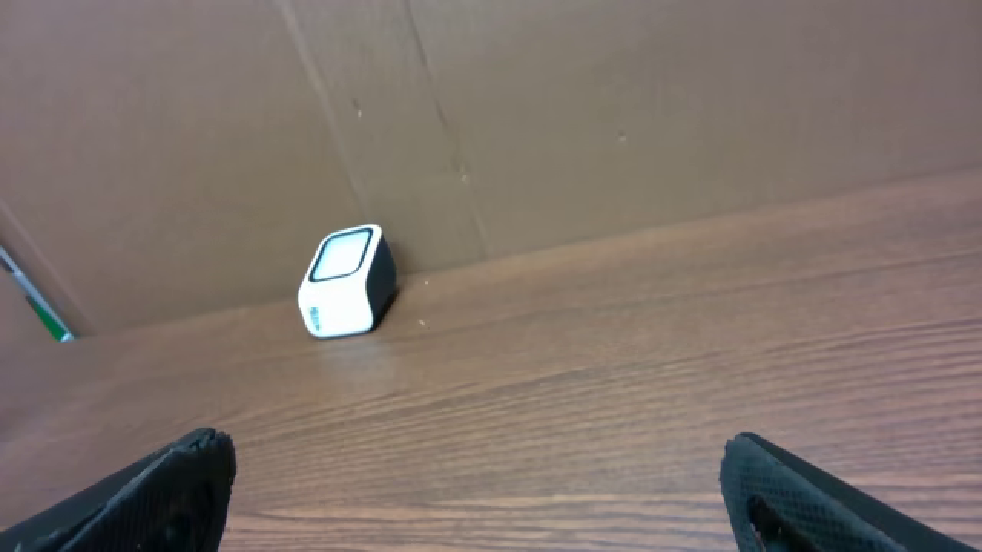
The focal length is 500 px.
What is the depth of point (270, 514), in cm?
35.8
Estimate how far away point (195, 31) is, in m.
0.598
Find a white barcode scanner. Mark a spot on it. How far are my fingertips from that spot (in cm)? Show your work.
Where the fingertips would meet: at (485, 456), depth ≈ 9.5 cm
White barcode scanner: at (346, 293), depth ≈ 55.5 cm
Ahead = object depth - fingertip depth = 55.5 - 9.5 = 46.0 cm
Right of the fingertips ≈ -15.6 cm
Down from the fingertips ≈ -1.3 cm
Total distance = sqrt(ahead^2 + right^2 + down^2) = sqrt(46.0^2 + (-15.6)^2 + (-1.3)^2) = 48.6 cm
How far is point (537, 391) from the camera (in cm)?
39.5
